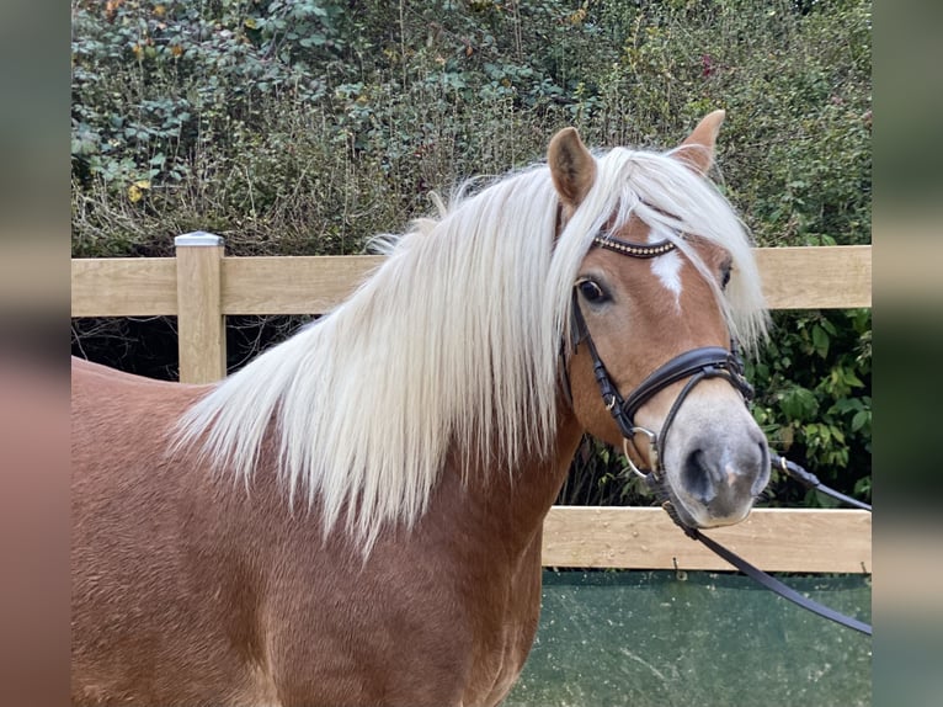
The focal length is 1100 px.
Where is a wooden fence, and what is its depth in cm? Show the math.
Pixel: (564, 529)
Endpoints: (72, 264), (866, 516)
Size in the image = √((866 − 72)² + (516 − 264)²) = 833 px
Real size ≈ 223.8 cm
Depth = focal length × real size / size in the image = 1100 × 223.8 / 833 = 295.5 cm
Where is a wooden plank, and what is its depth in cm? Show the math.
Pixel: (350, 270)
Endpoints: (73, 288), (867, 276)
Size in the image = √((867 − 73)² + (288 − 276)²) = 794 px
Real size ≈ 216.2 cm
Depth = focal length × real size / size in the image = 1100 × 216.2 / 794 = 299.5 cm
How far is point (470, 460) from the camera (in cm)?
186.5
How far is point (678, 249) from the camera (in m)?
1.73
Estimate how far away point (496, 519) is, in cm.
186.5
